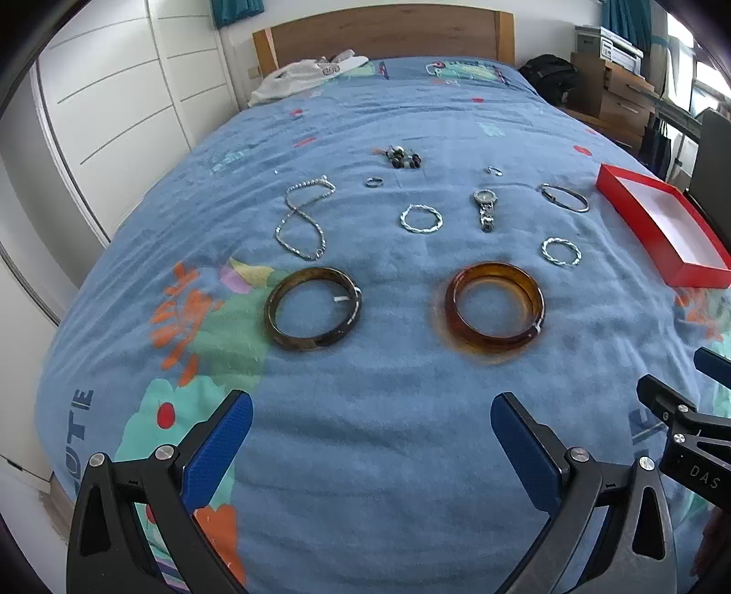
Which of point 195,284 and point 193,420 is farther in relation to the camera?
point 195,284

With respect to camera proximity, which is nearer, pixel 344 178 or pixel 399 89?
pixel 344 178

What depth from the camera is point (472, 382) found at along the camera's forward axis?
0.164 meters

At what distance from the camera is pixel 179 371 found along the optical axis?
0.196 meters

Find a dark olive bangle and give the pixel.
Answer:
(313, 309)

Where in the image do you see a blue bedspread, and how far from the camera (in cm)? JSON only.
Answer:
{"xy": [366, 411], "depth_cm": 16.2}

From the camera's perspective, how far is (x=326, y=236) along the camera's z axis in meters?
0.260

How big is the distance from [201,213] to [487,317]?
1.269 ft

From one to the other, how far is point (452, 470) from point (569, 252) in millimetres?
213

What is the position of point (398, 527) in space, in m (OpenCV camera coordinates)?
(0.015, 0.117, 0.119)

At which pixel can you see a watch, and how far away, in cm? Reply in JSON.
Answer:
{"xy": [485, 209], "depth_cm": 25.8}

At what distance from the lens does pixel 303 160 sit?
1.253 ft

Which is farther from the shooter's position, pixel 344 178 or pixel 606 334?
pixel 344 178

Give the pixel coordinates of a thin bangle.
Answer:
(565, 198)

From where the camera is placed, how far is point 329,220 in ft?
0.900

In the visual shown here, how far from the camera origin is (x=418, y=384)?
0.556 feet

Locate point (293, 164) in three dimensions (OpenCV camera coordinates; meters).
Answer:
(-0.118, -0.223, 0.377)

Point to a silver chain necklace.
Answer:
(301,220)

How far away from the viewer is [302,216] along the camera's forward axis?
0.932ft

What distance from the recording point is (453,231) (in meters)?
0.245

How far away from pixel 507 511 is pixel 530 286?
0.519 ft

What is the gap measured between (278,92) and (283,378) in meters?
1.403

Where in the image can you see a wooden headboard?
(383, 31)
